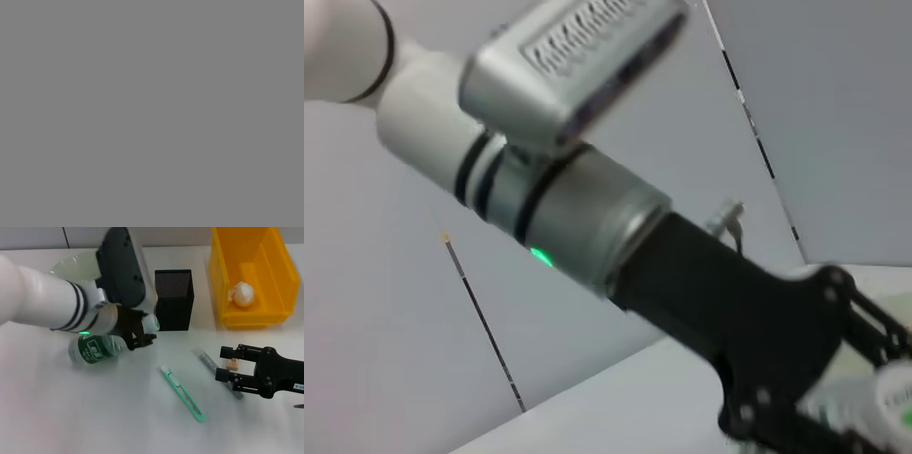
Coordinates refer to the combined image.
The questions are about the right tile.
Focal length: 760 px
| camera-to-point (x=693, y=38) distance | 94.4 cm |
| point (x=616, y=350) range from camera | 92.7 cm |
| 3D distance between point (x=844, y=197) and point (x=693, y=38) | 27.5 cm |
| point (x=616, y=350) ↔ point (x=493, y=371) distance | 14.7 cm |
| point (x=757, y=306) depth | 33.5 cm |
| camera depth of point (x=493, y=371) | 89.5 cm |
